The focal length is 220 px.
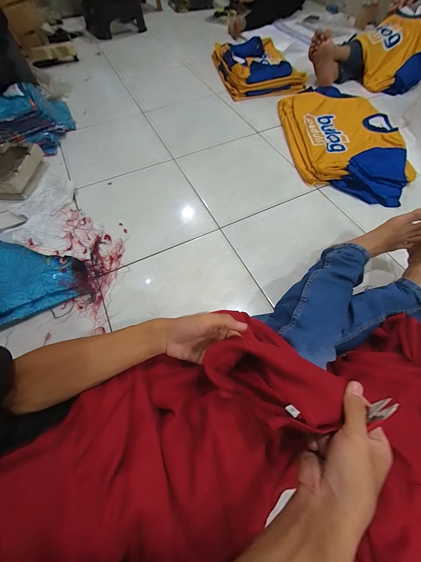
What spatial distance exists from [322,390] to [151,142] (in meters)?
1.072

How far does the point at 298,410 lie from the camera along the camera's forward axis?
0.800 ft

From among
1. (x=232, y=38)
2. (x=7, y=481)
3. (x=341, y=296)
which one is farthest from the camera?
(x=232, y=38)

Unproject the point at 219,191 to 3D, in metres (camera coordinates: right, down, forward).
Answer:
(0.030, -0.319, 0.756)

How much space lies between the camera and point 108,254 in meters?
0.637

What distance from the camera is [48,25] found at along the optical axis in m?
1.324

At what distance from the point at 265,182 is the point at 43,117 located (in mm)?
868

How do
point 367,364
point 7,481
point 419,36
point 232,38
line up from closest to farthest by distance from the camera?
point 7,481 < point 367,364 < point 419,36 < point 232,38

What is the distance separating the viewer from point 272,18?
1243 millimetres

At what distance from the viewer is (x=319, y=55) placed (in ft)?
2.860

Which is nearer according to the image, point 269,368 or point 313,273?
point 269,368

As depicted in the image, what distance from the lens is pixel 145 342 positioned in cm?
32.4

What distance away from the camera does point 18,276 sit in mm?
578

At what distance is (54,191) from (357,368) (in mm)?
1023

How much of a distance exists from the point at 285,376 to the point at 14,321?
0.640 meters

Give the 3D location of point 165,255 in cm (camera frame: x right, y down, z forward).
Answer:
(-13.6, -7.6, 64.5)

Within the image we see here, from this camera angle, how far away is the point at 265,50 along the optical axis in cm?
102.7

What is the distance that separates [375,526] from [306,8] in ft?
7.422

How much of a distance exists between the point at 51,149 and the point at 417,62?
155.0 centimetres

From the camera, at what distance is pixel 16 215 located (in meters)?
0.687

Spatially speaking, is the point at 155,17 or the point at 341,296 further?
the point at 155,17

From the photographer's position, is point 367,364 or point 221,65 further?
point 221,65

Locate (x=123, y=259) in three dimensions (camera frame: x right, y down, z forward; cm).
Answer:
(-26.0, -6.3, 63.4)
